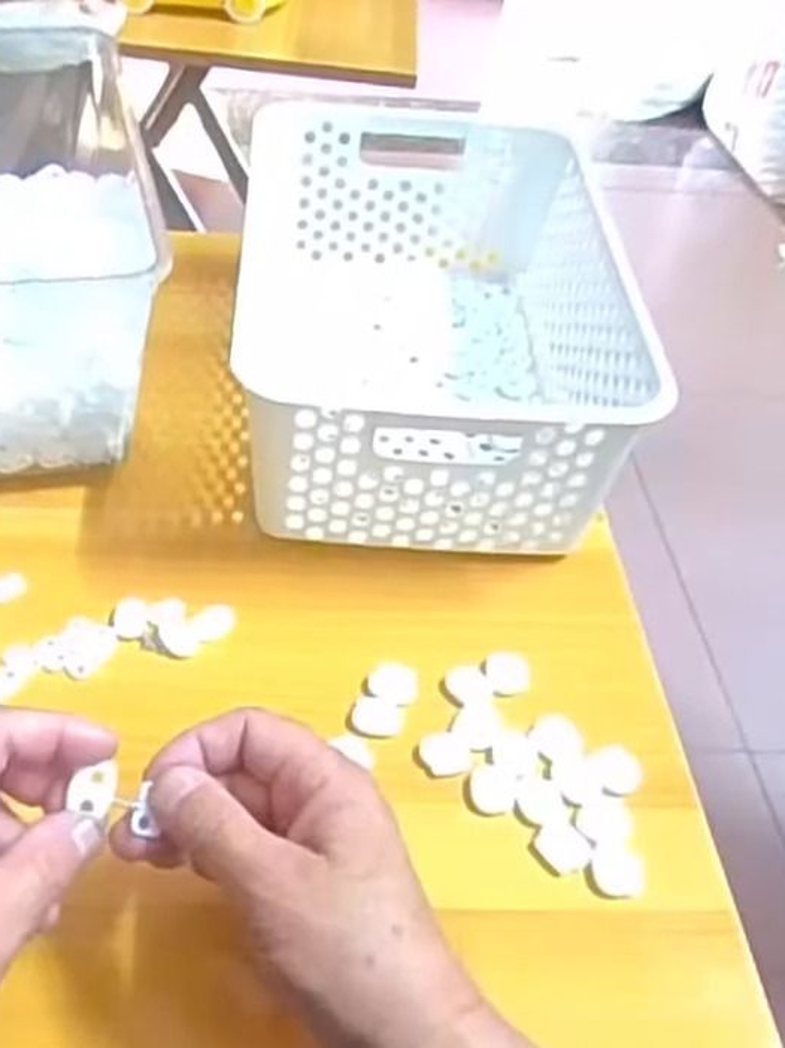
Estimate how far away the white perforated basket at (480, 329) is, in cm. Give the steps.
Endpoints: (452, 112), (452, 552)
Actual size ≈ 26.0 cm
Size in pixels = 552 - 112 = 440 px
Focal length ≈ 1080 px
Depth = focal length · actual size / size in pixels = 1080 · 26.0 / 440 = 63.8 cm
